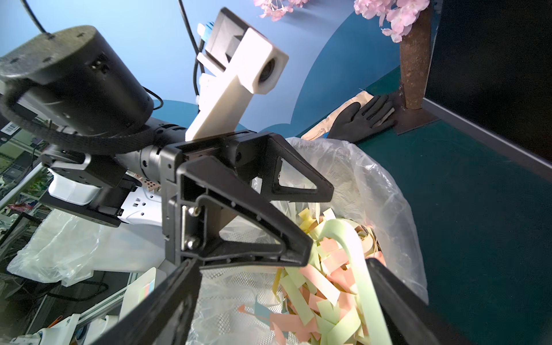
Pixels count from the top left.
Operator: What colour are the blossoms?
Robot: The blossoms are pink.
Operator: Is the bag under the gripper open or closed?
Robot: Open at the top
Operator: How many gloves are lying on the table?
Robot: There is one glove on the table.
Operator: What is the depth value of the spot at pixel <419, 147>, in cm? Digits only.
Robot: 45
